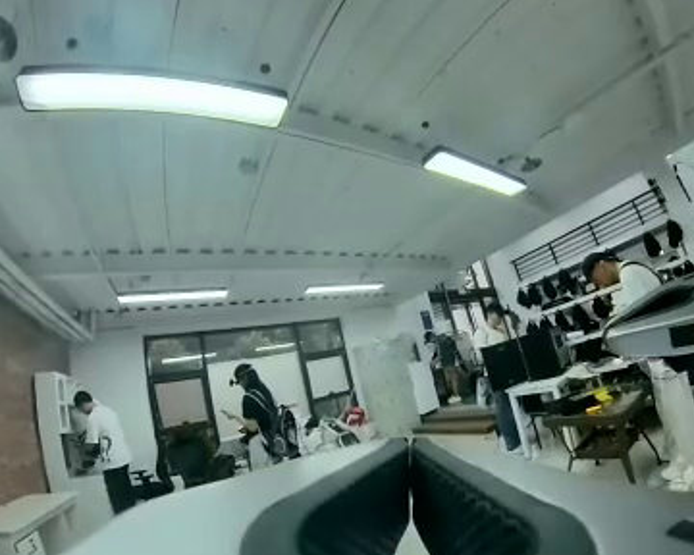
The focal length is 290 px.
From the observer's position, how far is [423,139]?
215.0 centimetres

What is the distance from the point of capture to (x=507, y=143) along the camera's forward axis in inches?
88.63

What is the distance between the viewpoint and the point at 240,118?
1.303 m

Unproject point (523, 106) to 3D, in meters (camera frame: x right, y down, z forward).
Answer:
(1.306, -1.368, 1.832)

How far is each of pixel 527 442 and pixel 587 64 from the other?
3.395m

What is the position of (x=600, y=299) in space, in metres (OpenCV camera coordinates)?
(2.589, 0.203, 2.305)

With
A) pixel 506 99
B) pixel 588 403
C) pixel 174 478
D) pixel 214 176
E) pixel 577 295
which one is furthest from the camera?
pixel 174 478

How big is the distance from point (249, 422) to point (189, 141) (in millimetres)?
2247

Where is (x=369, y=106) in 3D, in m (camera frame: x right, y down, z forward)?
(0.113, -1.133, 1.800)

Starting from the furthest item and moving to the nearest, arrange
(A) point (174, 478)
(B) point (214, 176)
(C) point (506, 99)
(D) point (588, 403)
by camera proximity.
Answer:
(A) point (174, 478) → (B) point (214, 176) → (C) point (506, 99) → (D) point (588, 403)

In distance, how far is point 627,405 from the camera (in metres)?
1.138

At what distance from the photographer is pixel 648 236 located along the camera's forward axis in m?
1.908

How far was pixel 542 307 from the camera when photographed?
9.649 ft

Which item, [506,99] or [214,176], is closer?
[506,99]

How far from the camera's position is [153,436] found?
3692mm

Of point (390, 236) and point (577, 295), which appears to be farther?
point (390, 236)

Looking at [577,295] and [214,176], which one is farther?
[577,295]

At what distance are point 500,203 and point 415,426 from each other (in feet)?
13.512

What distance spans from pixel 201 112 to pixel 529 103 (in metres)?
2.196

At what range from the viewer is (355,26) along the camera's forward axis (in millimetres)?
1267

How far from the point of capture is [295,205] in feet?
8.962

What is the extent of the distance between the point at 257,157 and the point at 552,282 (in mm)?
3263

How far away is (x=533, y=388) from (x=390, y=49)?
9.564ft
